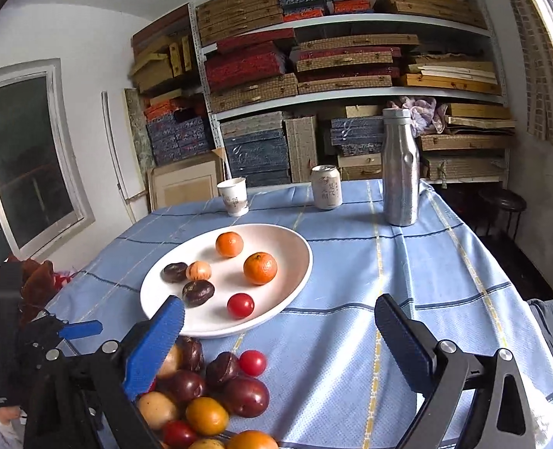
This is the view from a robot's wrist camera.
1. Straight-line distance, the spot at column 149, row 103 to the spot at column 338, row 67, in m?
1.40
2. Straight-line distance, the spot at column 153, row 181 to the spot at column 84, row 165, in m?
0.54
3. Straight-line distance, the spot at column 233, row 120 to the spot at column 205, row 165, in m?
0.33
4. is the spot at column 233, row 120 further away than 0.9 metres from cam
yes
5. How far does the camera sit from the spot at column 266, row 115, in m?
1.31
6. Estimate how far from the lens the spot at column 149, row 103 is. (Unit: m)
1.50
